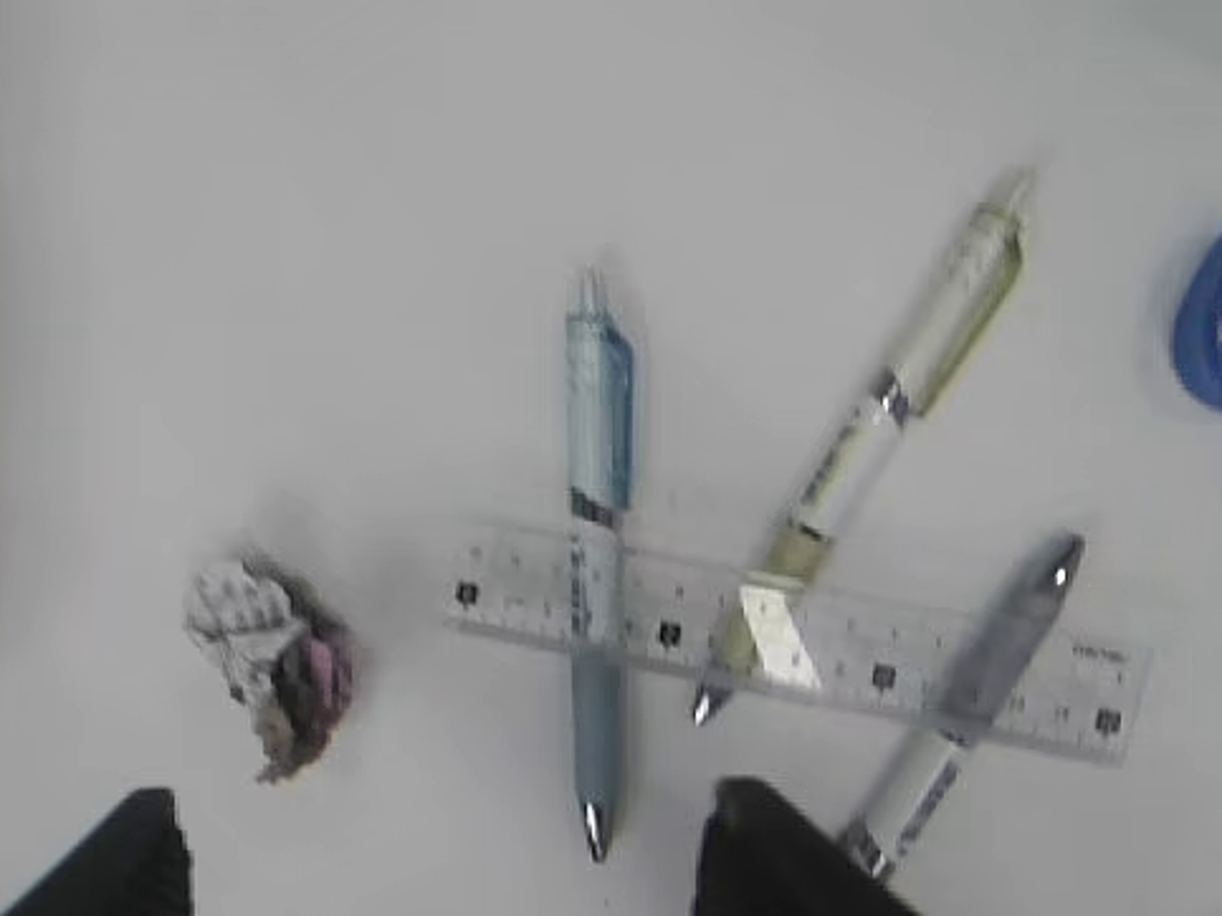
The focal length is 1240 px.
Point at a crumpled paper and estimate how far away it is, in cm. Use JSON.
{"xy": [271, 664], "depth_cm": 30.1}
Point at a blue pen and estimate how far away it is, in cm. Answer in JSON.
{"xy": [595, 560], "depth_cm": 30.2}
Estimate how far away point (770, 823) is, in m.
0.105
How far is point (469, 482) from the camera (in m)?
0.315
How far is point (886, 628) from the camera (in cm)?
29.2
